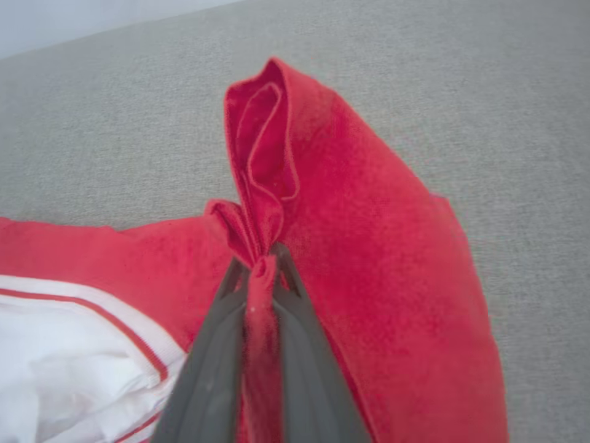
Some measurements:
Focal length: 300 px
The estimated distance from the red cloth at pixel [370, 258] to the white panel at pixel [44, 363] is 185 millimetres.
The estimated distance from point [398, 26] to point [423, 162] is 145 millimetres.
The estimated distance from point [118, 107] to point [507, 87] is 297 millimetres.
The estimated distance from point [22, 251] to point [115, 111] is 133 millimetres.
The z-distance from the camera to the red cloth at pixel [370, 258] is 163 millimetres.
